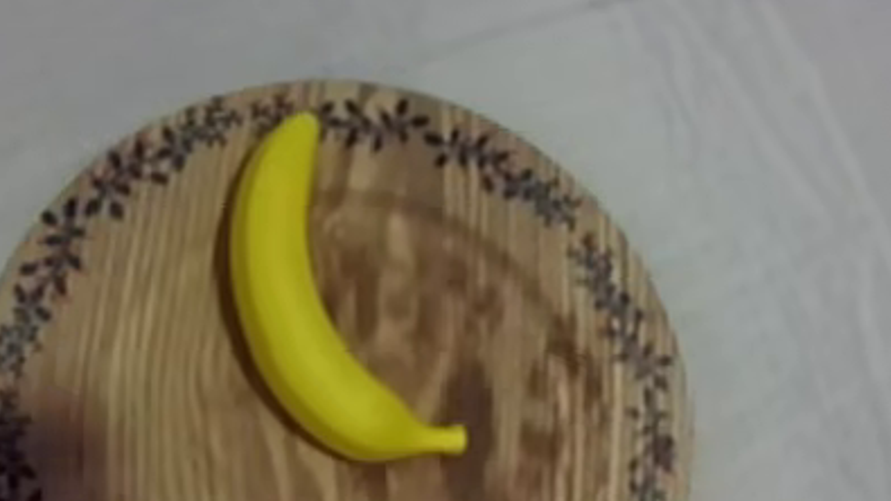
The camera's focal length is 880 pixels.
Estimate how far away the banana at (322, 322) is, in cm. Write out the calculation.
True size ≈ 14.6 cm
Endpoints: (246, 163), (388, 458)
Size in the image = √((388 - 246)² + (458 - 163)²) = 327 px
Distance from the camera = focal length × true size / size in the image = 880 × 14.6 / 327 = 39.3 cm
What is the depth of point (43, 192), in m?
0.393
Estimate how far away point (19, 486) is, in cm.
36.5
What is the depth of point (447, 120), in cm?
42.0
